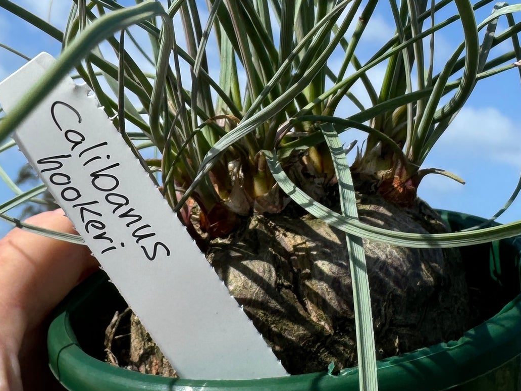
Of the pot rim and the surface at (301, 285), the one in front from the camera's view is the pot rim.
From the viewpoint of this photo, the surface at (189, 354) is 28 centimeters away.
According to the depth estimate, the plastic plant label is 28 centimeters from the camera.
